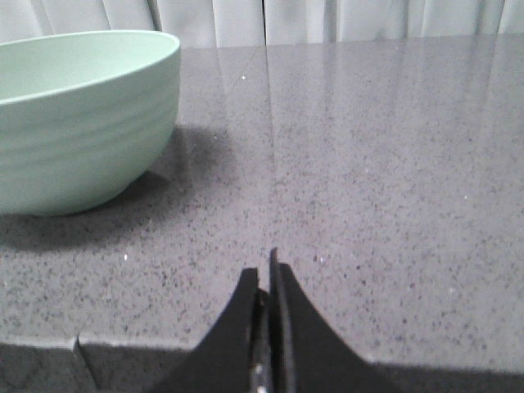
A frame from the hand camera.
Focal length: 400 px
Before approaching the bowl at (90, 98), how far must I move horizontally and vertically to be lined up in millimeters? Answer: left by 92 mm; up by 40 mm
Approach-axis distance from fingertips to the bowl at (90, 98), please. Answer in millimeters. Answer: about 116 mm
